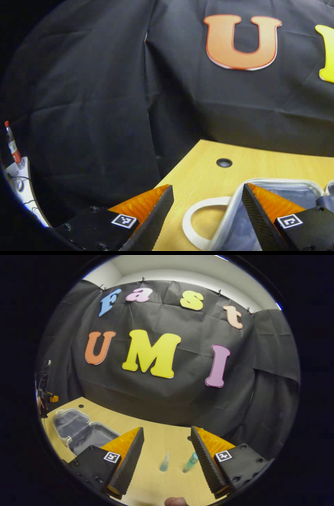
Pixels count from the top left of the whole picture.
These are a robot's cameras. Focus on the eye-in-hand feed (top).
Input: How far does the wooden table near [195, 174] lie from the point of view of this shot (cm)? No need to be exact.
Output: 33
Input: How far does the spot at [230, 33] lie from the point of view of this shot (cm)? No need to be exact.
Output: 38
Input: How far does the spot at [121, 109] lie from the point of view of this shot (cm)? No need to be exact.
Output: 57
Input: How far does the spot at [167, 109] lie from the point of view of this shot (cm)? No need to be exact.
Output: 60
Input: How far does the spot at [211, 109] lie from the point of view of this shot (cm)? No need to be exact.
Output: 50
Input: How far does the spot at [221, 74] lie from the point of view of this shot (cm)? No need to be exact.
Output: 44
